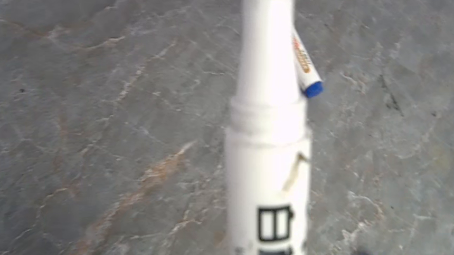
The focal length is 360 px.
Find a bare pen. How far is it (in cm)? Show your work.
Position in the image: (267, 163)
Opposite edges: (227, 207), (307, 207)
Span in the image = 307 − 227 = 80 px
Physical span ≈ 1.2 cm
Depth = focal length × physical span / span in the image = 360 × 1.2 / 80 = 5.4 cm
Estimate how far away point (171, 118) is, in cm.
22.1
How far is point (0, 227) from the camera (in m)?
0.178
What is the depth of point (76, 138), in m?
0.201
